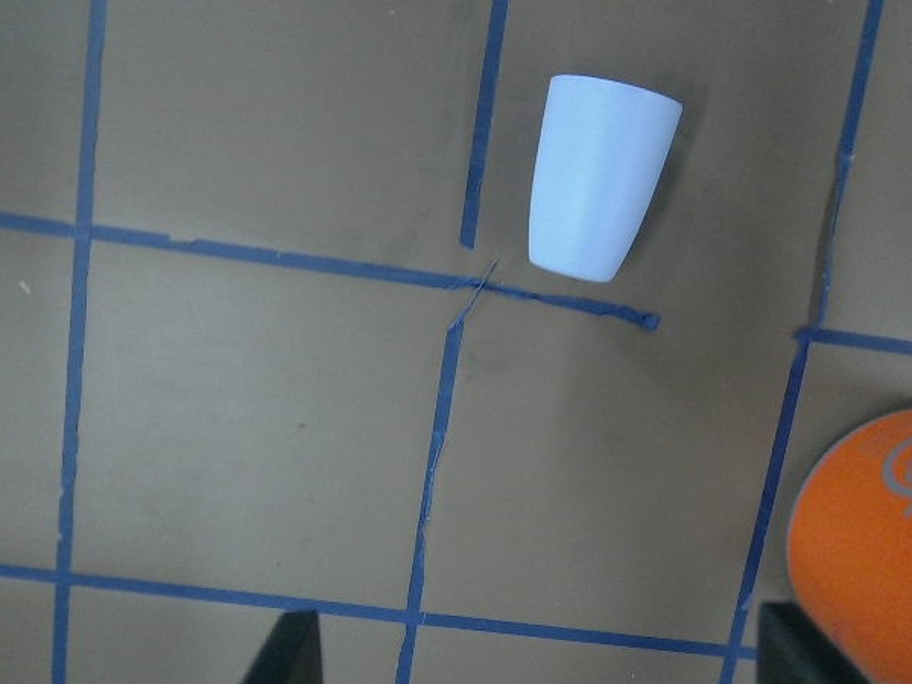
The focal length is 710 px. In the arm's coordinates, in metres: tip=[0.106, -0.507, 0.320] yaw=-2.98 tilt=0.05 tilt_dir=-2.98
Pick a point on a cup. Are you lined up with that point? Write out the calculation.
Cup: pixel (608, 129)
Going straight down, the gripper lands at: (480, 403)
Error right in the picture ~ 0.071 m
Error up in the picture ~ 0.162 m
Picture right, in the arm's axes = (cos(yaw), sin(yaw)) = (cos(-2.98), sin(-2.98)) = (-0.987, -0.161)
Picture up, in the arm's axes = (-sin(yaw), cos(yaw)) = (0.161, -0.987)
Move = error right * picture right + error up * picture up = 0.071 * (-0.987, -0.161) + 0.162 * (0.161, -0.987) = (-0.044, -0.171) m
Goal = tip + move = (0.106, -0.507) + (-0.044, -0.171) = (0.062, -0.678) m
Length of the move = sqrt((-0.044)**2 + (-0.171)**2) = 0.177 m
Lined up (within 0.02 m)? 0.177 >= 0.02, so no
